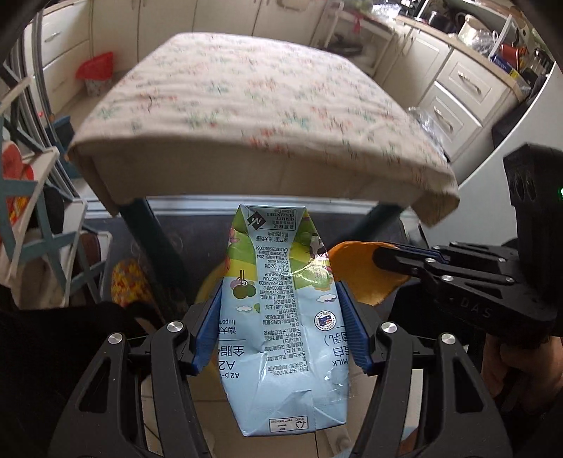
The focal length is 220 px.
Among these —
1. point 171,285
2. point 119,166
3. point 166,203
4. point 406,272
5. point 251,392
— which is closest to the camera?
point 251,392

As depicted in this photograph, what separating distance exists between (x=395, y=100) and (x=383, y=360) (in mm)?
1248

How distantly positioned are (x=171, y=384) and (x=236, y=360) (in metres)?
0.043

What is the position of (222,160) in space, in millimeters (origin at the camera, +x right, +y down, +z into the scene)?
(-49, -58, 175)

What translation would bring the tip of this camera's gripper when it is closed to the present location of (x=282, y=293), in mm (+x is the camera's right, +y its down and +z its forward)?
(1, -2, -22)

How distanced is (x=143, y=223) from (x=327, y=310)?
29.0 cm

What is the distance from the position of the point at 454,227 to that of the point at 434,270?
652 mm

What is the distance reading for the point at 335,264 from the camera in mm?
157

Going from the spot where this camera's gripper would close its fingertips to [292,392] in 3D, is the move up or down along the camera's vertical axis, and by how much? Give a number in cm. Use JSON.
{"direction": "down", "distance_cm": 3.5}

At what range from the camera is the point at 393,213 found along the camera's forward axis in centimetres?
36.8

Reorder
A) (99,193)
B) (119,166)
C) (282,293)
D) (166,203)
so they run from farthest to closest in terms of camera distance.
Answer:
(166,203), (99,193), (119,166), (282,293)

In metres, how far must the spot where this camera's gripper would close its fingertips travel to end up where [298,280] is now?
0.020

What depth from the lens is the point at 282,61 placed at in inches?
12.66

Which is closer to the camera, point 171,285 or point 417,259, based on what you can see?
point 417,259

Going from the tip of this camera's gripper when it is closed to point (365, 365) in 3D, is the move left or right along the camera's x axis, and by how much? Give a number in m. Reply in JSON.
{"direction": "right", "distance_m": 0.032}

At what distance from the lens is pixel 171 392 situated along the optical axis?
0.138 feet

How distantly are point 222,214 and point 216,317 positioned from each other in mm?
550

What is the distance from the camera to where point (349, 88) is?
31.8cm

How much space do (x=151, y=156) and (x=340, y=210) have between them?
2.193 ft

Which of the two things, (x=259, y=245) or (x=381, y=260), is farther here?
(x=381, y=260)

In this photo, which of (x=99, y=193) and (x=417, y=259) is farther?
(x=99, y=193)

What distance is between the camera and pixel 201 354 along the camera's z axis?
0.070m

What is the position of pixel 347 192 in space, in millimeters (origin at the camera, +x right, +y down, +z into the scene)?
(79, -43, 244)

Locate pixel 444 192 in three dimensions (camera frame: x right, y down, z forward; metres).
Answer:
(0.243, -0.054, 0.249)

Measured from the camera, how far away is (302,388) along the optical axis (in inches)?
2.96

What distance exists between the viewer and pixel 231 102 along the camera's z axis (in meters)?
0.192

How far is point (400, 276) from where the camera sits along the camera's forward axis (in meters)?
0.157
